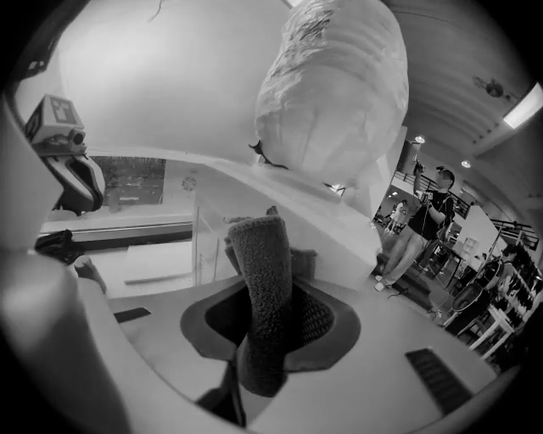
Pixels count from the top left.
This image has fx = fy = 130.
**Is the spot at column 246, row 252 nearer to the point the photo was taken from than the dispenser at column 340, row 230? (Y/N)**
Y.

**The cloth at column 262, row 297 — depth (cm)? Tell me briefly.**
Around 7.1 cm.

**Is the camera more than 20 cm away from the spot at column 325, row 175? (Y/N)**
N.

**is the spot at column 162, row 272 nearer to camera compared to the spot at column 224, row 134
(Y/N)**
Y.

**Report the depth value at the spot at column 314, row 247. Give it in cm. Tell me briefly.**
The depth is 9.6 cm.

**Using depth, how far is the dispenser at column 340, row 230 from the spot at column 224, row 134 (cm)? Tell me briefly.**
Somewhere around 70.6 cm.

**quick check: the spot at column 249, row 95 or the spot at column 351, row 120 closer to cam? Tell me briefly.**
The nearer one is the spot at column 351, row 120.

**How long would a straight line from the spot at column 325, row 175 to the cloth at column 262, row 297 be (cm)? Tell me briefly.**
I get 17.0 cm.

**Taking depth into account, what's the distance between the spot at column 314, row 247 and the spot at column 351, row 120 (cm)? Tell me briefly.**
About 14.3 cm, straight-line.

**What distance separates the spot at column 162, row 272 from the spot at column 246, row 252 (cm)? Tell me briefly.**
Approximately 54.9 cm.

